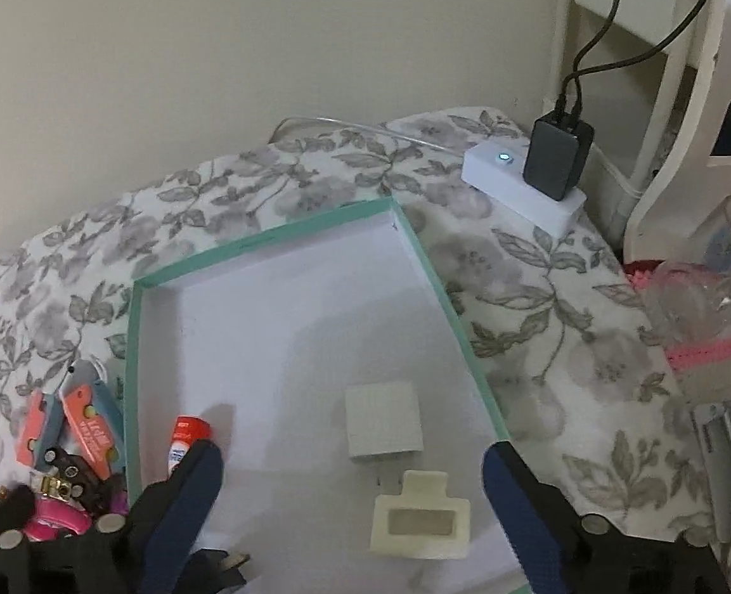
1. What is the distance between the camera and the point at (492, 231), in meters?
about 0.324 m
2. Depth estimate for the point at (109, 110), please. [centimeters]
about 36.9 cm
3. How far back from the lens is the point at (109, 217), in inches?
about 16.1 in
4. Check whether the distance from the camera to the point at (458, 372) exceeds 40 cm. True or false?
false
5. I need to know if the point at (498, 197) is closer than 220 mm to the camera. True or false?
false
